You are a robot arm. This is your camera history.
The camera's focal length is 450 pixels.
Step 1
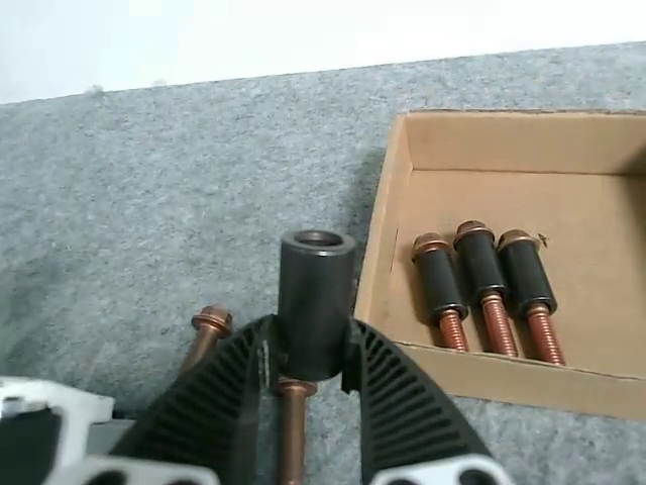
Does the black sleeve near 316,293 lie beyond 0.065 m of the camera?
Yep
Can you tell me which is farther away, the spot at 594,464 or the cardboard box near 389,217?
The cardboard box near 389,217
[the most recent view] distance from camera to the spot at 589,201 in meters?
About 0.255 m
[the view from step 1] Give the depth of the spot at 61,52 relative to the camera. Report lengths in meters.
About 0.399 m
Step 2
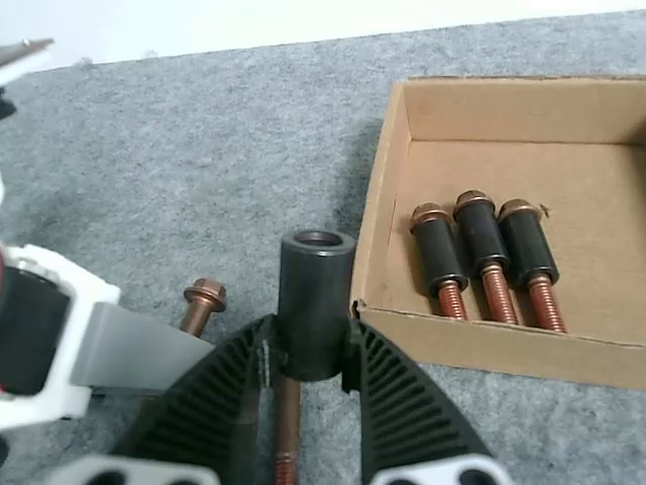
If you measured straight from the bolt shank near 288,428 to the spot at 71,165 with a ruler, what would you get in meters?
About 0.246 m
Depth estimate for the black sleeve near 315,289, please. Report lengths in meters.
About 0.115 m
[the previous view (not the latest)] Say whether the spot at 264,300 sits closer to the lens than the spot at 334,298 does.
Nope
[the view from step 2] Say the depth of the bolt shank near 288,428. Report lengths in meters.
About 0.169 m
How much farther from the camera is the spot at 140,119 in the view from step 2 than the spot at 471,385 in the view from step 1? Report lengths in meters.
0.161 m
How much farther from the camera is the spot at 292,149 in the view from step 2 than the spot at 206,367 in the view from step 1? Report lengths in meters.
0.195 m
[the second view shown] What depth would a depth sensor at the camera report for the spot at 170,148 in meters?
About 0.311 m
